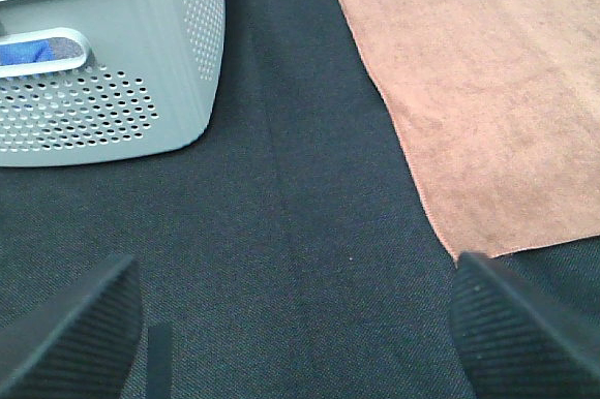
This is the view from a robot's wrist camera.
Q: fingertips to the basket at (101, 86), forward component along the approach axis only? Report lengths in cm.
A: 30.1
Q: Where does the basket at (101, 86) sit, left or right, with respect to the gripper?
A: left
